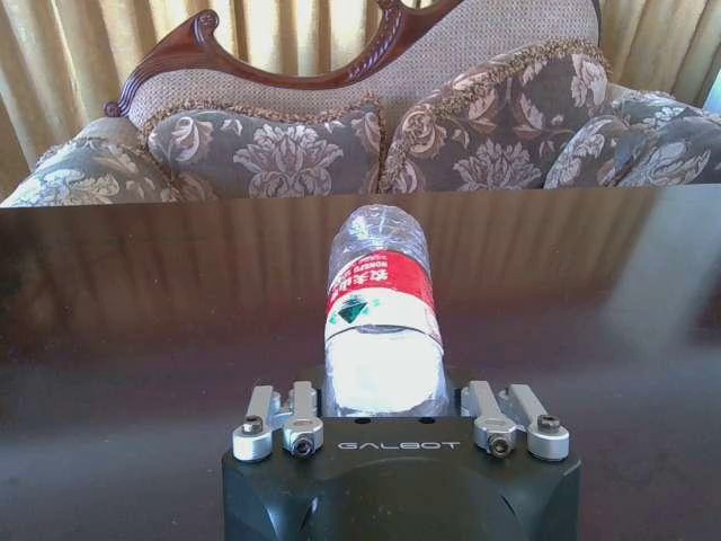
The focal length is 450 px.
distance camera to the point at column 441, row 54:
1.466 m.
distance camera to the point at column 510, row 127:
1.380 m.
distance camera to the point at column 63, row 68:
1.790 m.
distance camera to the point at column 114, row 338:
0.270 m.
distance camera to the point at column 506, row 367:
0.264 m.
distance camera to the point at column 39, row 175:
1.012 m.
